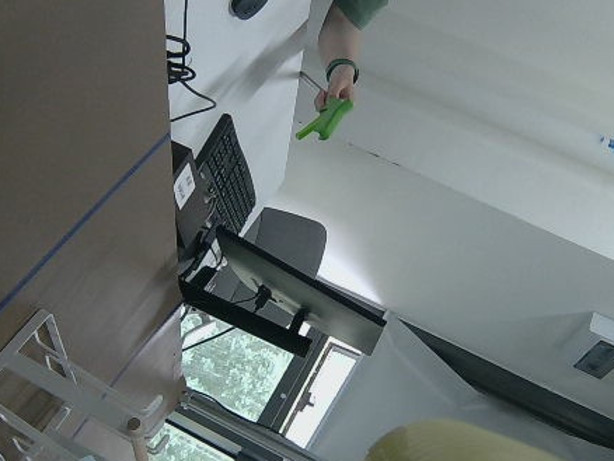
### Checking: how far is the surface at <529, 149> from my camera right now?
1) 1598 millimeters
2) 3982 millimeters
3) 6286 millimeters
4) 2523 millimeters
4

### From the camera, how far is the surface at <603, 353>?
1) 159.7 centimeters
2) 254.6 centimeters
2

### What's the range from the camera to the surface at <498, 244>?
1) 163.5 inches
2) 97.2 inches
2

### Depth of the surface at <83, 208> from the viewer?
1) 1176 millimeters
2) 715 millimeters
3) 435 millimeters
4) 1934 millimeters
2

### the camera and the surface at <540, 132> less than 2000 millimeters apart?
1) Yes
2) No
2

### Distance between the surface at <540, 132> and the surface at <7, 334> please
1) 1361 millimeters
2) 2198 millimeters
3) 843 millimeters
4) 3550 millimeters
2

